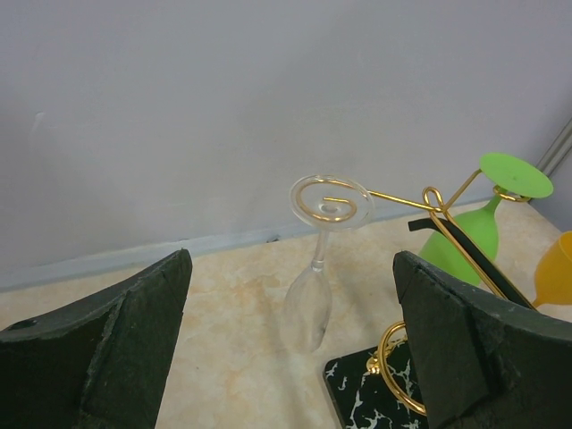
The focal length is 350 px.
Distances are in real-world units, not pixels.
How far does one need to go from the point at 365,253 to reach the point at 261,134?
288mm

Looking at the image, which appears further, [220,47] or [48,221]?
[48,221]

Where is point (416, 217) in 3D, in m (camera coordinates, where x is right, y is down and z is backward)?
(0.260, 0.005, -0.722)

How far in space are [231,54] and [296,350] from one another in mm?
401

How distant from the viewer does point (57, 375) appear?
66mm

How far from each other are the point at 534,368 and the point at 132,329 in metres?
0.094

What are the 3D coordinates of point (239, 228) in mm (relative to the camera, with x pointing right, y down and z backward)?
(-92, 24, -633)

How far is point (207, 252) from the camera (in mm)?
604

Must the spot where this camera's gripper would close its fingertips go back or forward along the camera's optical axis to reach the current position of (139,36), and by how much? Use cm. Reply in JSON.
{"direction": "forward", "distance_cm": 22.3}

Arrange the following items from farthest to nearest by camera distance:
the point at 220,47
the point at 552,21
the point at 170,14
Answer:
the point at 552,21, the point at 220,47, the point at 170,14

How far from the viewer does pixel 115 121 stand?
1.402 ft

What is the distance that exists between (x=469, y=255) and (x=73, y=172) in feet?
1.549

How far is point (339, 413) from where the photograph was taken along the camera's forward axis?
0.426m

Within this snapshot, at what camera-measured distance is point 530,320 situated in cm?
7.6

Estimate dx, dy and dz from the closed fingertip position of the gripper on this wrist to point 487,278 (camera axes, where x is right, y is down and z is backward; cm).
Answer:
(14.8, 2.9, -11.3)

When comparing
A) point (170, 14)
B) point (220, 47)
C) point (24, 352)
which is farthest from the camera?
point (220, 47)

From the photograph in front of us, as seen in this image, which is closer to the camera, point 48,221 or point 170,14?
point 170,14

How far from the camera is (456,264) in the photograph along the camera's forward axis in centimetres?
41.6

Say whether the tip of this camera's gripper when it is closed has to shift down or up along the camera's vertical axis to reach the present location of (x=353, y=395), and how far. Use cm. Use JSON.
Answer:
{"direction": "down", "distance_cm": 20.8}

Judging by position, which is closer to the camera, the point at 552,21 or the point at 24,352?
the point at 24,352

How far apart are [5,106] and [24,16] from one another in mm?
102

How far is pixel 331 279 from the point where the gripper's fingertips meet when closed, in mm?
452

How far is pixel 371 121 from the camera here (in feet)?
1.845

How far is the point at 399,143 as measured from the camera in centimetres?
61.8

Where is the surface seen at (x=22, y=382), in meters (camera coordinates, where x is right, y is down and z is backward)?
(-0.046, 0.028, -0.059)

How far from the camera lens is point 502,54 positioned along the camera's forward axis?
0.552m

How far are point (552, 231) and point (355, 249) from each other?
0.451m
